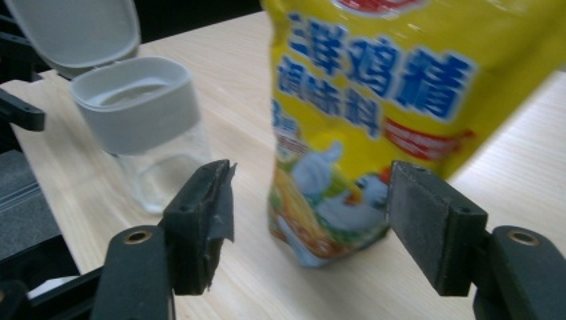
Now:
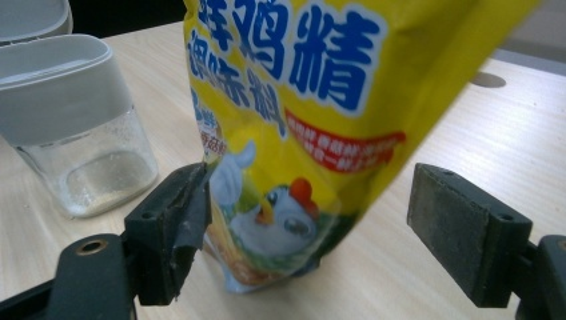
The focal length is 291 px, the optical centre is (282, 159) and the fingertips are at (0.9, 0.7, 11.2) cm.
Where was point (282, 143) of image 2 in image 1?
[372, 141]
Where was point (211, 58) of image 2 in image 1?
[309, 79]
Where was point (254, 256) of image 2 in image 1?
[336, 232]
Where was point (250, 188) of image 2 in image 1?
[338, 178]
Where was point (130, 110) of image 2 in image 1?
[201, 119]
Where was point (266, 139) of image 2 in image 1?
[352, 139]
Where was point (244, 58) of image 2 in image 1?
[350, 81]
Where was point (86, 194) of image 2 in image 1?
[158, 194]
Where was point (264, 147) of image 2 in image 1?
[351, 145]
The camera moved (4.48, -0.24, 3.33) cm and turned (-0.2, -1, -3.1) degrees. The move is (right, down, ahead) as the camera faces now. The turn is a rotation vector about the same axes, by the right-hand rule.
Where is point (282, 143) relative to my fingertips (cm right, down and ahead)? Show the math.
Same point in image 1: (372, 141)
Lens distortion: small
Corrected for the turn = (372, 141) rotated by (0.2, 1, 3.1) degrees = (378, 145)
Shift in x = 378 - 282 = 96 px
Pixels from centre = 378 - 282 = 96 px
Depth = (focal length × move right - pixels from centre × move ahead) / shift = (291 × 4.48 - 96 × 3.33) / 96 = (1303.68 - 319.68) / 96 = 984 / 96 = 10.2 cm
Right of the camera = (x - centre x) × depth / focal length = (282 - 282) × 10.2 / 291 = 0.0 cm
Down from the camera = (y - centre y) × depth / focal length = (143 - 159) × 10.2 / 291 = -0.6 cm
Offset = (right, down, depth) - fingertips = (0.0, -0.6, 10.2) - (0.9, 0.7, 11.2) = (-0.9, -1.3, -1.0) cm
If I closed now, would that point be between the fingertips? maybe
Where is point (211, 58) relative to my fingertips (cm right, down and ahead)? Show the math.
Same point in image 1: (309, 79)
Lens distortion: small
Corrected for the turn = (309, 79) rotated by (0.2, 1, 3.1) degrees = (318, 79)
Shift in x = 318 - 211 = 107 px
Pixels from centre = 318 - 282 = 36 px
Depth = (focal length × move right - pixels from centre × move ahead) / shift = (291 × 4.48 - 36 × 3.33) / 107 = (1303.68 - 119.88) / 107 = 1183.8 / 107 = 11.1 cm
Right of the camera = (x - centre x) × depth / focal length = (211 - 282) × 11.1 / 291 = -2.7 cm
Down from the camera = (y - centre y) × depth / focal length = (58 - 159) × 11.1 / 291 = -3.9 cm
Offset = (right, down, depth) - fingertips = (-2.7, -3.9, 11.1) - (0.9, 0.7, 11.2) = (-3.6, -4.6, -0.1) cm
If I closed now, would that point be between the fingertips? no
